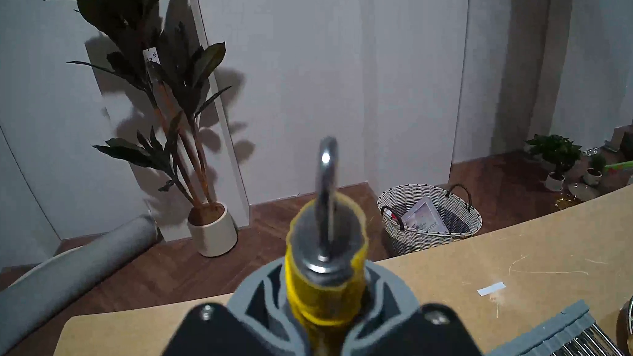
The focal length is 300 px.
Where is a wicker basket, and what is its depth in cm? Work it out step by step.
Pixel: (461, 217)
Opposite edges: (383, 224), (471, 202)
Size in pixels = sqrt((471 - 383)^2 + (224 - 202)^2) = 91 px
Real size: about 37.5 cm
Depth = focal length * real size / size in pixels = 300 * 37.5 / 91 = 123.6 cm
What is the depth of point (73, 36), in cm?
120.5
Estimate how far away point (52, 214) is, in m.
1.62
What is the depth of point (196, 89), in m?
1.24
